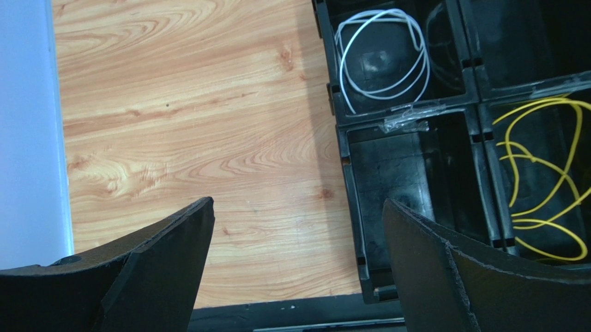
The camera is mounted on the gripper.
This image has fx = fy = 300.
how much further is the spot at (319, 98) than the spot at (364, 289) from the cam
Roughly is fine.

by 8 cm

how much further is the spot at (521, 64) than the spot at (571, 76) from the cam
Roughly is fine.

by 8 cm

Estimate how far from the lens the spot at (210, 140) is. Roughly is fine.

Looks like 37 cm.

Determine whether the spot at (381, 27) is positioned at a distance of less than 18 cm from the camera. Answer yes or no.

no

